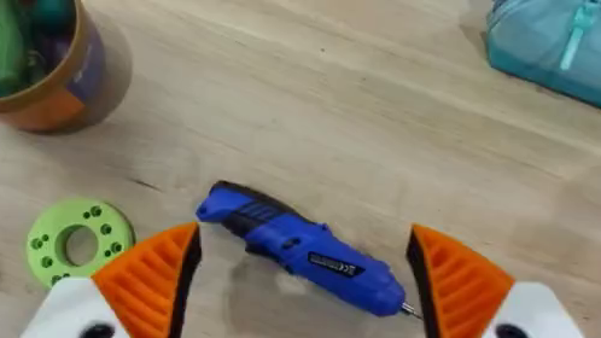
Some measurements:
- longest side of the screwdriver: 19.9 centimeters
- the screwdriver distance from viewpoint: 38.6 centimeters
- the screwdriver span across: 5.4 centimeters
